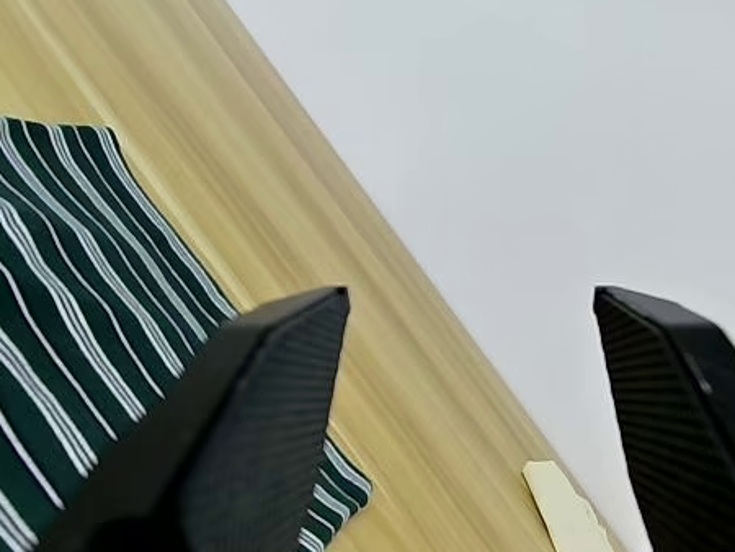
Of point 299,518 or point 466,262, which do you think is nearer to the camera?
point 299,518

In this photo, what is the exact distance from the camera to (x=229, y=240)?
0.382 metres

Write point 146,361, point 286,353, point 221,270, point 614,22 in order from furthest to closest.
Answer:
1. point 614,22
2. point 221,270
3. point 146,361
4. point 286,353

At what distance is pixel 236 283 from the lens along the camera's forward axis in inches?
14.15

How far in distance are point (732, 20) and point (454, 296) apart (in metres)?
0.471

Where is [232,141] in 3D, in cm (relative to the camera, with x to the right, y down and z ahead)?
(-12.4, -12.6, 47.4)

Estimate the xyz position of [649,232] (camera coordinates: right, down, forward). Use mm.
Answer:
(358, -55, 595)

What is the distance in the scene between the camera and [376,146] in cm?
64.8

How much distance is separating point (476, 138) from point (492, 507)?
1.392 feet

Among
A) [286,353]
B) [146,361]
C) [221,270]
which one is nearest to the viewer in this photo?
[286,353]

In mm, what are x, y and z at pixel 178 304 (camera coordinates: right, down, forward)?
(-109, 16, 304)

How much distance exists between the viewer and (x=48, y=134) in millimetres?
302

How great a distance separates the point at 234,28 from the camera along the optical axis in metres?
0.645

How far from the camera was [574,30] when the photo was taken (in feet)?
1.871

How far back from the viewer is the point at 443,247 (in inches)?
25.82

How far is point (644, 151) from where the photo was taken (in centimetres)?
58.1

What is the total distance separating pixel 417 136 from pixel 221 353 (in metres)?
0.601

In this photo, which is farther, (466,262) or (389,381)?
(466,262)

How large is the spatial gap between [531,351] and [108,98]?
54.4cm

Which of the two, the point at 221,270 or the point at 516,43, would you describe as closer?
the point at 221,270

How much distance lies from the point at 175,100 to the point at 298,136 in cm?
20.2

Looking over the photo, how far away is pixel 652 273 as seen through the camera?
602 millimetres

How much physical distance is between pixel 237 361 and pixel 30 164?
0.273 m
